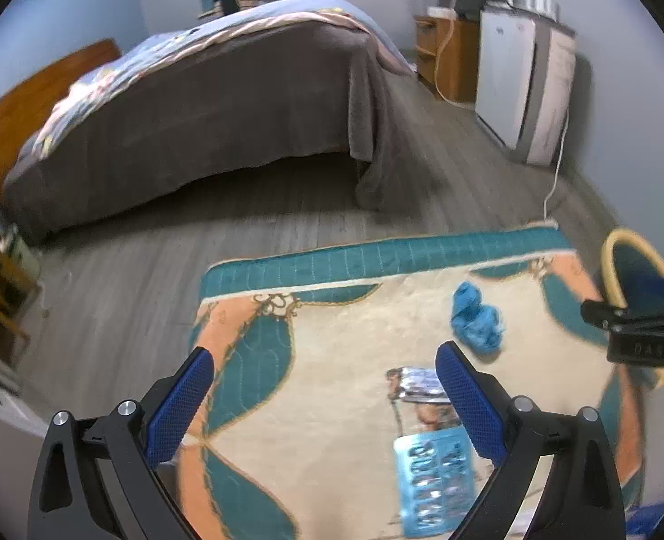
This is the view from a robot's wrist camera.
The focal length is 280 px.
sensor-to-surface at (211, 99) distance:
0.541 metres
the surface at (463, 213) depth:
0.684 metres
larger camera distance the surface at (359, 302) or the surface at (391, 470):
the surface at (359, 302)
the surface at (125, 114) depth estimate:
0.536 metres
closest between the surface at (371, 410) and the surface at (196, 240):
the surface at (371, 410)
